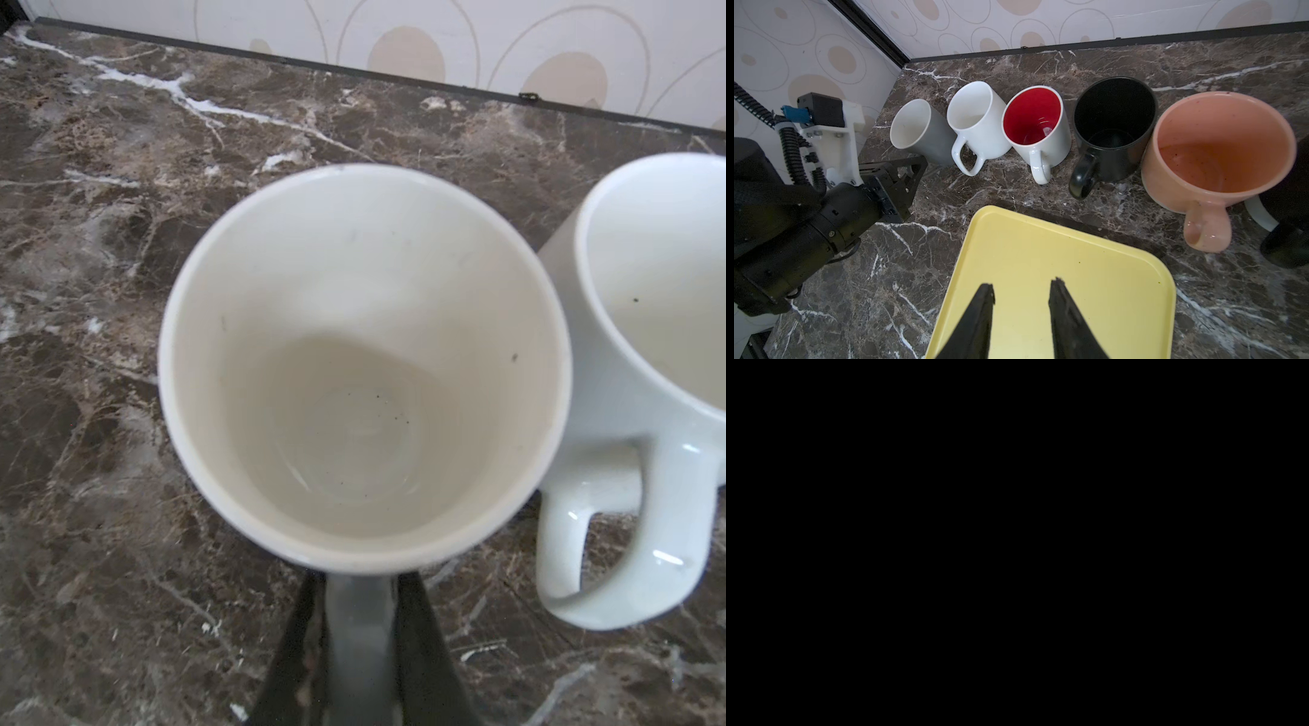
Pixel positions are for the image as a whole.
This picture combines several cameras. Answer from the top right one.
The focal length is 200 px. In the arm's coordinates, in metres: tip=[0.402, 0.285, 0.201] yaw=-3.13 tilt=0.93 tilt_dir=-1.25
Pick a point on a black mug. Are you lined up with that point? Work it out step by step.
Black mug: pixel (1113, 124)
Spot straight below the gripper: (1075, 276)
Gap right in the image ≈ 0.075 m
Gap up in the image ≈ 0.177 m
Image right, in the arm's axes = (cos(yaw), sin(yaw)) = (cos(-3.13), sin(-3.13)) = (-1.000, -0.012)
Image up, in the arm's axes = (-sin(yaw), cos(yaw)) = (0.012, -1.000)
Move = gap right × image right + gap up × image up = 0.075 × (-1.000, -0.012) + 0.177 × (0.012, -1.000) = (-0.073, -0.178) m
New position = tip + move = (0.402, 0.285) + (-0.073, -0.178) = (0.329, 0.107) m
Distance to move = √((-0.073)² + (-0.178)²) = 0.192 m
Lined up (within 0.02 m)? 0.192 ≥ 0.02, so no
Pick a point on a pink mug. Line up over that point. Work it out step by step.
Pink mug: pixel (1219, 156)
Spot straight below the gripper: (1075, 276)
Gap right in the image ≈ 0.171 m
Gap up in the image ≈ 0.114 m
Image right, in the arm's axes = (cos(yaw), sin(yaw)) = (cos(-3.13), sin(-3.13)) = (-1.000, -0.012)
Image up, in the arm's axes = (-sin(yaw), cos(yaw)) = (0.012, -1.000)
Move = gap right × image right + gap up × image up = 0.171 × (-1.000, -0.012) + 0.114 × (0.012, -1.000) = (-0.170, -0.116) m
New position = tip + move = (0.402, 0.285) + (-0.170, -0.116) = (0.232, 0.169) m
Distance to move = √((-0.170)² + (-0.116)²) = 0.206 m
Lined up to begin with (within 0.02 m)? 0.206 ≥ 0.02, so no
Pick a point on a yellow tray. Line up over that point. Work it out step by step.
Yellow tray: pixel (1045, 248)
Spot straight below the gripper: (1075, 276)
Gap right in the image ≈ -0.037 m
Gap up in the image ≈ 0.032 m
Image right, in the arm's axes = (cos(yaw), sin(yaw)) = (cos(-3.13), sin(-3.13)) = (-1.000, -0.012)
Image up, in the arm's axes = (-sin(yaw), cos(yaw)) = (0.012, -1.000)
Move = gap right × image right + gap up × image up = -0.037 × (-1.000, -0.012) + 0.032 × (0.012, -1.000) = (0.037, -0.032) m
New position = tip + move = (0.402, 0.285) + (0.037, -0.032) = (0.439, 0.253) m
Distance to move = √(0.037² + (-0.032)²) = 0.049 m
Lined up to begin with (within 0.02 m)? 0.049 ≥ 0.02, so no
